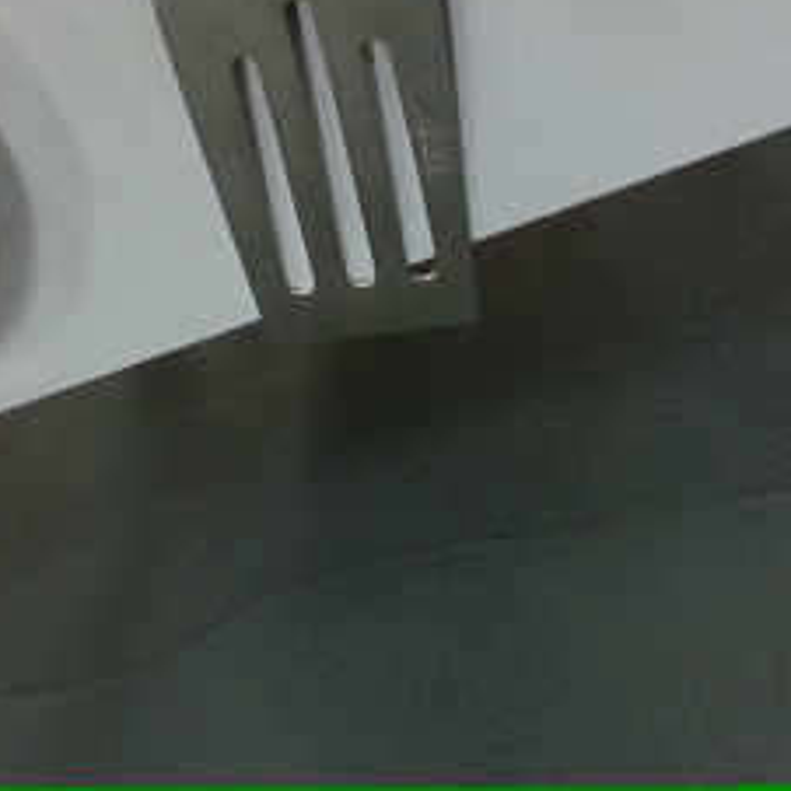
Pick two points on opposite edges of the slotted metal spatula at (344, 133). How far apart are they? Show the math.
Physical size: about 4.2 cm
Opposite edges: (203, 149), (457, 121)
Size in the image = sqrt((457 - 203)^2 + (149 - 121)^2) = 256 px
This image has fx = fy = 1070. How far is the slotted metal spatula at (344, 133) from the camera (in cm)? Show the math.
Distance from the camera = focal length * physical size / size in the image = 1070 * 4.2 / 256 = 17.6 cm
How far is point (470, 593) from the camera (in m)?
0.327
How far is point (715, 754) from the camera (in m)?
0.265
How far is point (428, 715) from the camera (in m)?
0.303
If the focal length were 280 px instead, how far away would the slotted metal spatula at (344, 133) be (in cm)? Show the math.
Distance from the camera = focal length * physical size / size in the image = 280 * 4.2 / 256 = 4.6 cm
